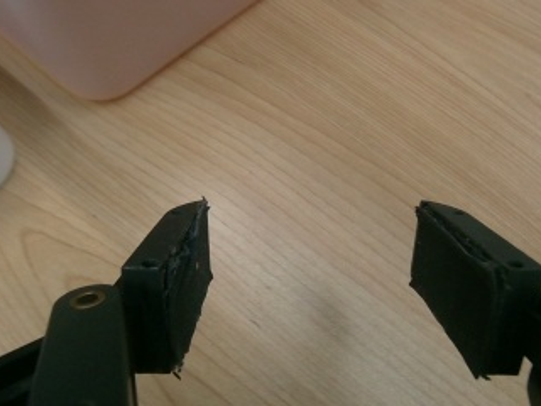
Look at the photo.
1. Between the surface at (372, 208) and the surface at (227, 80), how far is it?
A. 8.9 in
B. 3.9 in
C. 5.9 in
B
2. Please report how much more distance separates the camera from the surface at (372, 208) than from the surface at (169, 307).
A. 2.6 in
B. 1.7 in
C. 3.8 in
C
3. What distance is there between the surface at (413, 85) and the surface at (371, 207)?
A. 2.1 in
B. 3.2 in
B
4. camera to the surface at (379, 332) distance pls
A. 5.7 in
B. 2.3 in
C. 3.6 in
A
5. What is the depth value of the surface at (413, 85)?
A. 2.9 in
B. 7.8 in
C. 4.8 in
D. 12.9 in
B
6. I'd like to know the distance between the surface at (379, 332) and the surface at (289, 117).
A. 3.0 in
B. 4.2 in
B
